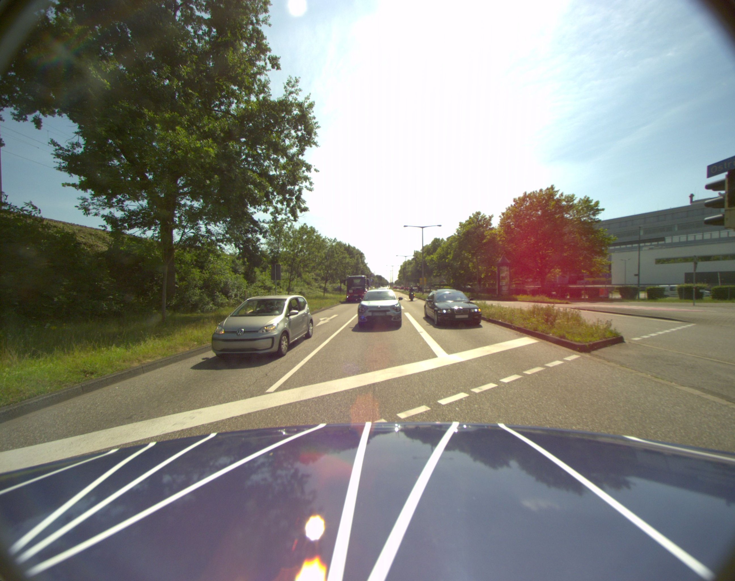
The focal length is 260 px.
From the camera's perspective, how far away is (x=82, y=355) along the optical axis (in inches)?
237

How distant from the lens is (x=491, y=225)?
38194 mm

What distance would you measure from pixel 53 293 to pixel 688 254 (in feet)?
350

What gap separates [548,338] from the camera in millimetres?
6967

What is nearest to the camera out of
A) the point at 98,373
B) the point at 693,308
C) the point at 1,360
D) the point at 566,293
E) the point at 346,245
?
the point at 98,373

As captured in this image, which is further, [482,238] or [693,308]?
[482,238]

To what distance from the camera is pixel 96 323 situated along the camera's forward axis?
930cm

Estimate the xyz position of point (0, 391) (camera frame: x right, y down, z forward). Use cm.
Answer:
(-592, 156, 414)

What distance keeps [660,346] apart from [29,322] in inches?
726

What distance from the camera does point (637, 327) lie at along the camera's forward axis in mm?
10086

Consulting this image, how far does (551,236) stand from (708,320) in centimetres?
2536

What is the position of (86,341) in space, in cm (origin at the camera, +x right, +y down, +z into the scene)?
(-829, 142, 757)

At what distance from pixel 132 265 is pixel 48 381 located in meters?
15.7

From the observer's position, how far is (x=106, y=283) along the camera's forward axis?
12166 millimetres

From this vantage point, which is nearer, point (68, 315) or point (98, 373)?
point (98, 373)

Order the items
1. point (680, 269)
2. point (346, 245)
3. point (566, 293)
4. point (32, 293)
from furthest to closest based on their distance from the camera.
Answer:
point (680, 269) > point (346, 245) > point (566, 293) > point (32, 293)

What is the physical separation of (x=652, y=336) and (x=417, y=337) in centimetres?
741

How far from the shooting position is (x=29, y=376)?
15.6 feet

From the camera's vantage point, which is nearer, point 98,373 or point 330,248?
point 98,373

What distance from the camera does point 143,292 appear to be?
1512 centimetres

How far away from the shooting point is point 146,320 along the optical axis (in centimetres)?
1153

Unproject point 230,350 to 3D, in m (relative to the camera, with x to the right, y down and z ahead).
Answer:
(-2.96, 1.22, 5.54)

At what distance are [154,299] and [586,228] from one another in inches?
1753
